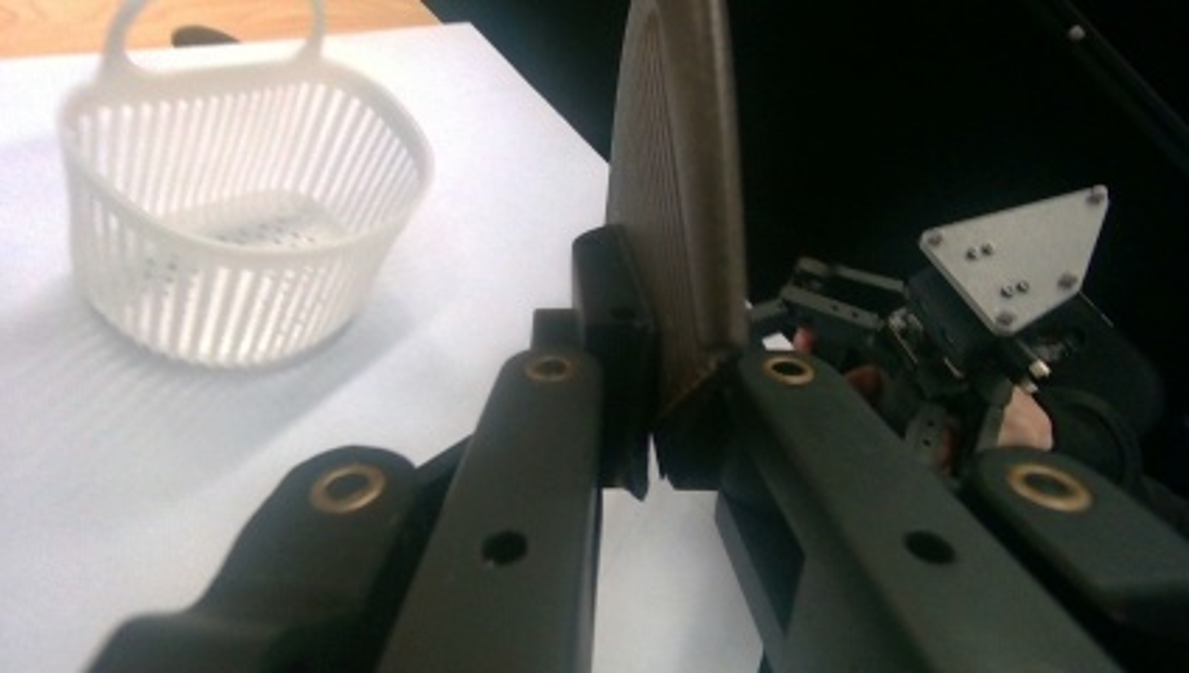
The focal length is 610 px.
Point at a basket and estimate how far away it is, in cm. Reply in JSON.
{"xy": [250, 169], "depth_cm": 30.0}
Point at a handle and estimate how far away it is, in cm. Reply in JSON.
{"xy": [116, 65], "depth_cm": 20.6}
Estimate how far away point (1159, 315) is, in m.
1.008
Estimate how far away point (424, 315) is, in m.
0.353
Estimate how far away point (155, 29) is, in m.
0.385
